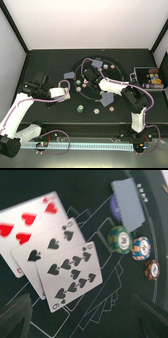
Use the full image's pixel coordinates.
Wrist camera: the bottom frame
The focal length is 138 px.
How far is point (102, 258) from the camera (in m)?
0.20
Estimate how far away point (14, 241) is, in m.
0.13
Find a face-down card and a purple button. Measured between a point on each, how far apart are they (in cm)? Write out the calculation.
Face-down card: at (127, 203), depth ≈ 23.4 cm
Purple button: at (114, 208), depth ≈ 21.4 cm
Offset across the image ≈ 3.2 cm
Depth offset = 23.4 − 21.4 = 2.0 cm
Total distance = √(offset across the image² + depth offset²) = √(3.2² + 2.0²) = 3.8 cm
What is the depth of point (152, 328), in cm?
7.2
